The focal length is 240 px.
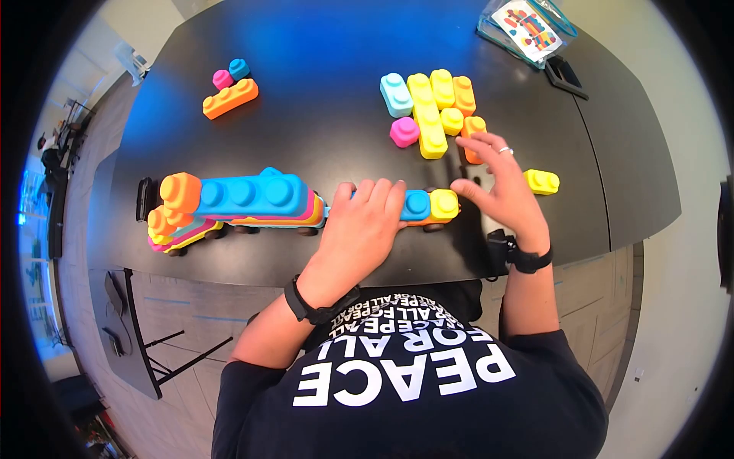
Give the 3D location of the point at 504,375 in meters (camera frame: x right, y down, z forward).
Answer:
(0.131, 0.147, 0.187)

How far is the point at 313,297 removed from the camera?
0.283 m

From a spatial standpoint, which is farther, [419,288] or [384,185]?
[419,288]

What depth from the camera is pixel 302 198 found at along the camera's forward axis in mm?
251

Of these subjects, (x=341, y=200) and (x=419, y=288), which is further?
(x=419, y=288)

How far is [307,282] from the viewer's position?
286 mm

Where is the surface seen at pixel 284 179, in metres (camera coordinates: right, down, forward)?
(-0.097, -0.057, 0.225)

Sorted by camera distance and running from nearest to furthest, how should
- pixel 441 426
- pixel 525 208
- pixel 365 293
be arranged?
pixel 441 426
pixel 525 208
pixel 365 293

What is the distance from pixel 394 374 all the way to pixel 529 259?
23.6cm

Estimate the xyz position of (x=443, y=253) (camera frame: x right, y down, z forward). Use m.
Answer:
(0.113, 0.034, 0.398)

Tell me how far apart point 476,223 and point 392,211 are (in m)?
0.200

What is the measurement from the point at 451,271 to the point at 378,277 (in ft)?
0.429

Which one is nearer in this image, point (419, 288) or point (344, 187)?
point (344, 187)

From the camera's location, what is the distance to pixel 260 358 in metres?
0.281

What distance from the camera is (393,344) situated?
25.5cm

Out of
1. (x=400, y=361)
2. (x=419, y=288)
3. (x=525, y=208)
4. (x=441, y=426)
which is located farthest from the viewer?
(x=419, y=288)

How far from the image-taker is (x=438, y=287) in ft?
1.606

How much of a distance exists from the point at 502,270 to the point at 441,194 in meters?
0.194

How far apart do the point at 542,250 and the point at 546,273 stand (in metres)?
0.045

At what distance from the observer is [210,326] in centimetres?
100.3

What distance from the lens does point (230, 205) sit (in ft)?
0.760

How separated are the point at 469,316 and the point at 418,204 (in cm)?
37.4

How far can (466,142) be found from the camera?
1.022 ft
